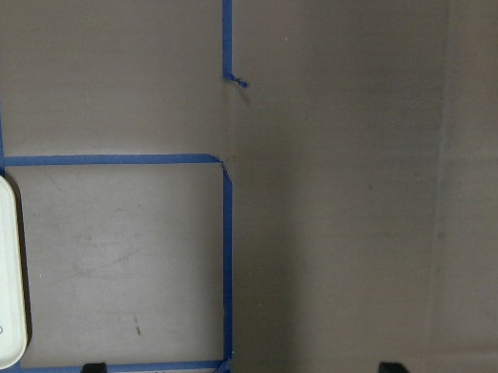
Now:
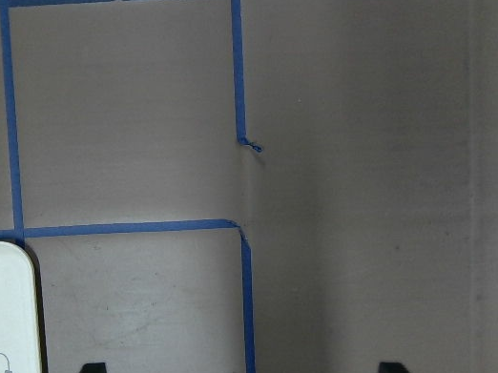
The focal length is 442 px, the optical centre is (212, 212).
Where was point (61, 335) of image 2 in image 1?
[43, 264]
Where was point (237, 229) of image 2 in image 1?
[219, 164]
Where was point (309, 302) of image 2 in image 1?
[285, 237]
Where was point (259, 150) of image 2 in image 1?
[245, 86]
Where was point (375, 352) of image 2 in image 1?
[345, 284]
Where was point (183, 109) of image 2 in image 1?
[170, 40]
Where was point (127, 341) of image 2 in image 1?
[109, 270]
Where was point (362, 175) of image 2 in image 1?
[341, 115]
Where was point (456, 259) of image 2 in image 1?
[423, 200]
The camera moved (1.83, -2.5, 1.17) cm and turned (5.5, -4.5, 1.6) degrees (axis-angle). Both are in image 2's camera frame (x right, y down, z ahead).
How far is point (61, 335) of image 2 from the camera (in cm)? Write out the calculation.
In image 1: (43, 264)
Lens distortion: small
With the camera's turn undone = (43, 264) rotated by (-5.5, 4.5, -1.6) degrees = (81, 310)
Shift in y = 310 − 335 = -25 px
Pixels from centre = 310 − 212 = 98 px
Depth = (focal length × move down − pixels from centre × move ahead) / shift = (442 × (-2.5) − 98 × 1.17) / (-25) = (-1105 − 114.66) / (-25) = -1219.66 / (-25) = 48.8 cm
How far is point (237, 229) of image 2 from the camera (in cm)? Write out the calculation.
In image 1: (219, 164)
Lens distortion: small
With the camera's turn undone = (219, 164) rotated by (-5.5, 4.5, -1.6) degrees = (253, 206)
Shift in y = 206 − 229 = -23 px
Pixels from centre = 206 − 212 = -6 px
Depth = (focal length × move down − pixels from centre × move ahead) / shift = (442 × (-2.5) − (-6) × 1.17) / (-23) = (-1105 − (-7.02)) / (-23) = -1097.98 / (-23) = 47.7 cm
